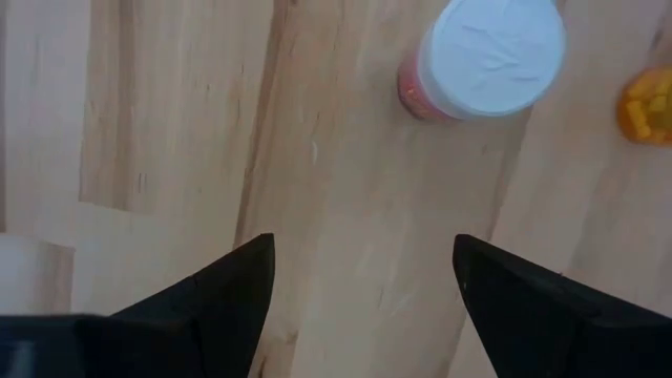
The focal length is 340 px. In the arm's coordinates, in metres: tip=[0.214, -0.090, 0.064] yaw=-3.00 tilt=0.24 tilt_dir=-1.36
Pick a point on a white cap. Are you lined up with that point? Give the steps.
White cap: pixel (494, 43)
Spot straight below the gripper: (359, 211)
Offset right in the image ≈ 0.036 m
Offset up in the image ≈ 0.064 m
Image right, in the arm's axes = (cos(yaw), sin(yaw)) = (cos(-3.00), sin(-3.00)) = (-0.990, -0.141)
Image up, in the arm's axes = (-sin(yaw), cos(yaw)) = (0.141, -0.990)
Move = offset right × image right + offset up × image up = 0.036 × (-0.990, -0.141) + 0.064 × (0.141, -0.990) = (-0.027, -0.068) m
Goal = tip + move = (0.214, -0.090) + (-0.027, -0.068) = (0.187, -0.158) m
Distance to move = √((-0.027)² + (-0.068)²) = 0.073 m
Lined up (within 0.02 m)? 0.073 ≥ 0.02, so no
